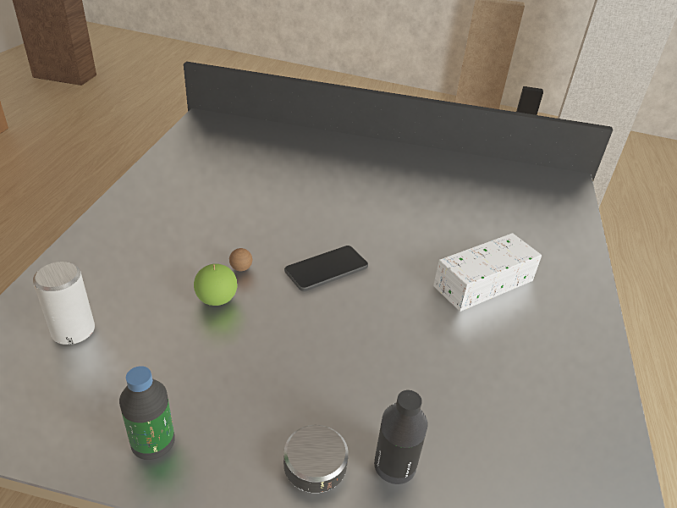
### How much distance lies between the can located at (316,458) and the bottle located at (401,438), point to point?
0.121 metres.

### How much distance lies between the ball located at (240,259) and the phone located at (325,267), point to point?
0.158 metres.

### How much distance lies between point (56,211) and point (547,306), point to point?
1.882 metres.

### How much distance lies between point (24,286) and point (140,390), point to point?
0.450 metres.

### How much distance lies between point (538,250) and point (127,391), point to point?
0.846 metres.

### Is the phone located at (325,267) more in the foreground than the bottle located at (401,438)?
No.

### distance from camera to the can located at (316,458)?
0.768 metres.

